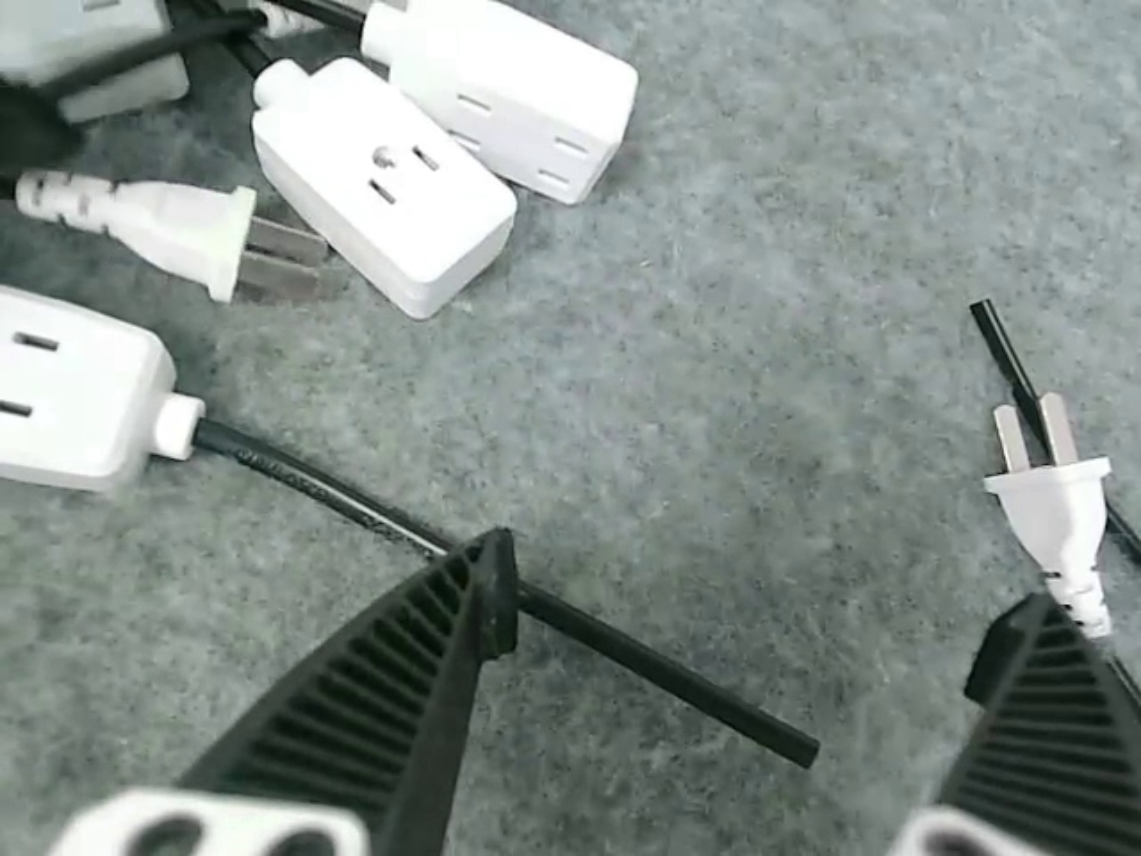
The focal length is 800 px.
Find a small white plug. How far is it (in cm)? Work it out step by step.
Position in the image: (1052, 503)
Endpoints: (1021, 541), (1102, 490)
Size in the image = sqrt((1102 - 1021)^2 + (541 - 490)^2) = 96 px
Real size ≈ 2.0 cm
Depth = focal length * real size / size in the image = 800 * 2.0 / 96 = 16.7 cm
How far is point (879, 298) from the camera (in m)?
0.203
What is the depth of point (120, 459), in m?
0.137
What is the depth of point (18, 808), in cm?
13.2
